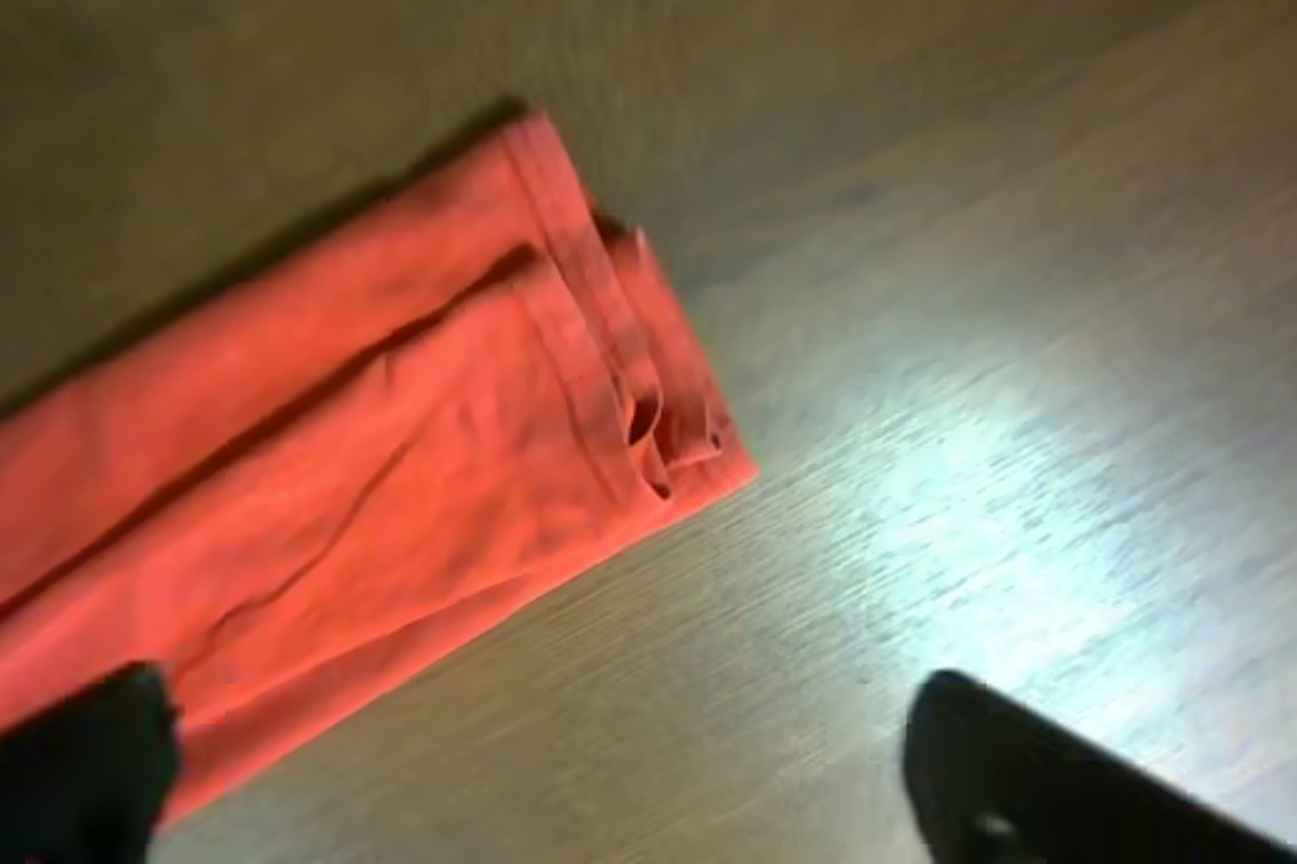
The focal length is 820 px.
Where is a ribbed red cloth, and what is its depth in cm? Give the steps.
Location: (309, 487)
Edge pixels: (93, 370), (306, 738)
Apparent size = √((306 - 93)² + (738 - 370)²) = 425 px
Real size ≈ 14.0 cm
Distance = focal length · real size / apparent size = 820 · 14.0 / 425 = 27.0 cm
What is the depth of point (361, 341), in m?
0.254
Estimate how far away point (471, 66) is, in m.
0.244
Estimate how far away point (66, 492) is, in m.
0.254
